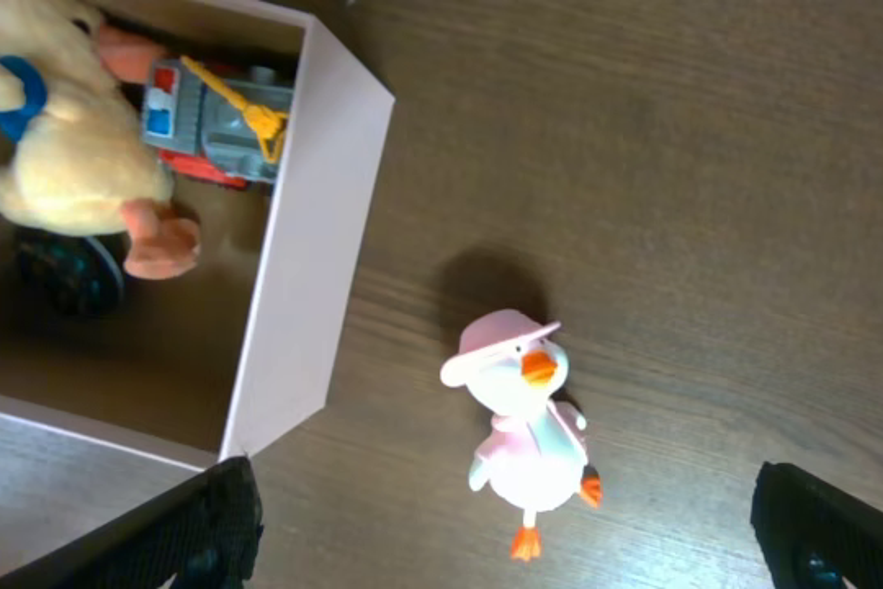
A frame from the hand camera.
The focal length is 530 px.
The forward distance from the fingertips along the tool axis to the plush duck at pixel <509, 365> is 14.7 cm.
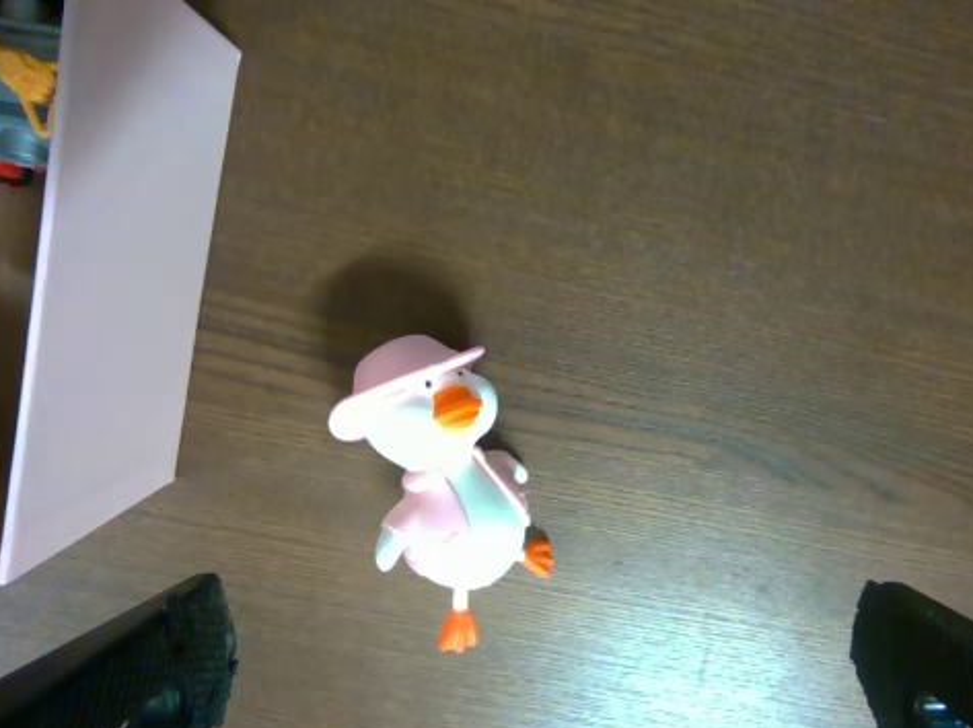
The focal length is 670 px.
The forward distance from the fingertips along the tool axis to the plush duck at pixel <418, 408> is 14.6 cm.
